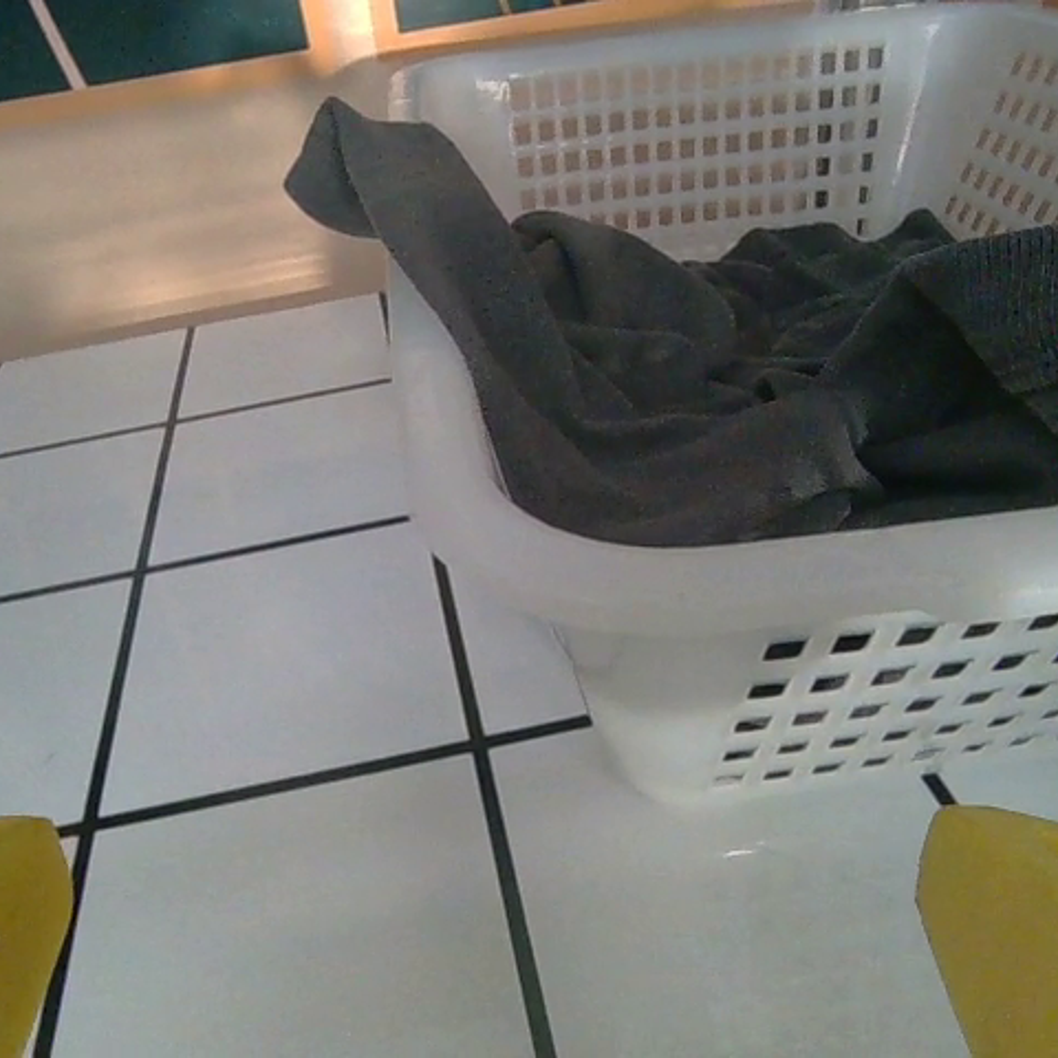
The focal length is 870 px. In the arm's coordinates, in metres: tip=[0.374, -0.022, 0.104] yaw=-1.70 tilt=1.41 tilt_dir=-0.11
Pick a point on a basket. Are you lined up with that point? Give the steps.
Basket: pixel (653, 596)
Spot straight below the gripper: below the picture
Gap right in the picture ≈ 0.021 m
Gap up in the picture ≈ 0.029 m
Picture right, in the arm's axes = (cos(yaw), sin(yaw)) = (cos(-1.70), sin(-1.70)) = (-0.129, -0.992)
Picture up, in the arm's axes = (-sin(yaw), cos(yaw)) = (0.992, -0.129)
Move = gap right · picture right + gap up · picture up = 0.021 · (-0.129, -0.992) + 0.029 · (0.992, -0.129) = (0.026, -0.025) m
Target = tip + move = (0.374, -0.022) + (0.026, -0.025) = (0.400, -0.047) m
Length of the move = √(0.026² + (-0.025)²) = 0.036 m
Lined up (within 0.02 m)? 0.036 ≥ 0.02, so no
